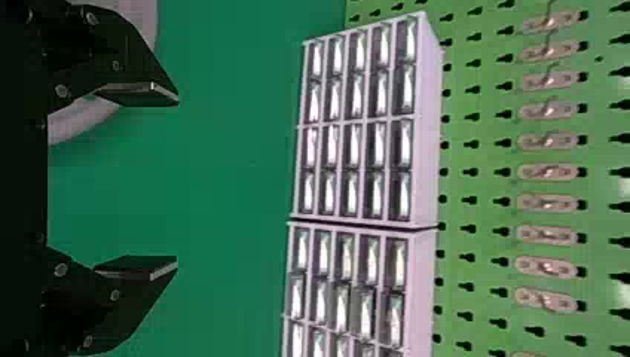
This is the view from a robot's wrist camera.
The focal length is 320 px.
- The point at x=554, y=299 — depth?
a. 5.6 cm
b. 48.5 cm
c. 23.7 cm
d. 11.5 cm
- b. 48.5 cm
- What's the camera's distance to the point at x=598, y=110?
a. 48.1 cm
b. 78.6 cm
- a. 48.1 cm
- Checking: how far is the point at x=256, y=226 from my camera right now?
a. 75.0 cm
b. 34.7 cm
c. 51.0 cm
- c. 51.0 cm
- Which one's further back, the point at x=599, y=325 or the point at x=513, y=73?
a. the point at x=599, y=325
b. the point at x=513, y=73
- b. the point at x=513, y=73
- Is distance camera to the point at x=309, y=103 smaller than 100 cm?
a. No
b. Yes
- b. Yes
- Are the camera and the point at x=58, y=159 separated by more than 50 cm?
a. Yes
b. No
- b. No
